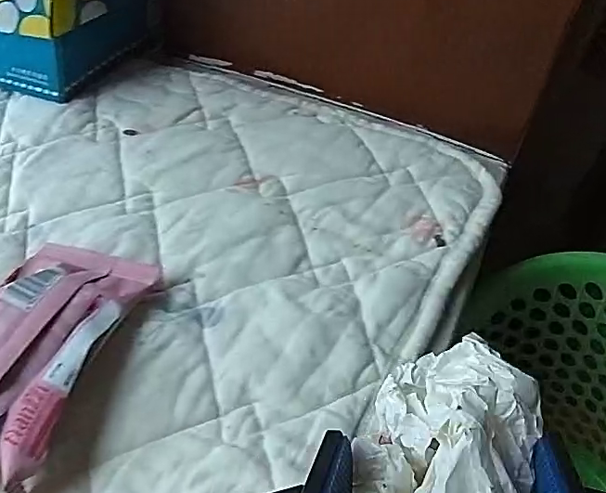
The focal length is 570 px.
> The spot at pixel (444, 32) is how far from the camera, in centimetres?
approximately 34.5 centimetres
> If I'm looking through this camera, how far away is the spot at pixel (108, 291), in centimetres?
approximately 25.9 centimetres
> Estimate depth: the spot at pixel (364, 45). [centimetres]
approximately 37.9 centimetres
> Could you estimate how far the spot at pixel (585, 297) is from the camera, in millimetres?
approximately 408 millimetres
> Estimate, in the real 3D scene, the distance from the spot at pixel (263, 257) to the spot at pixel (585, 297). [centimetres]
approximately 26.7 centimetres
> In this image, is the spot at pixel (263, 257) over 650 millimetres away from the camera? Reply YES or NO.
NO
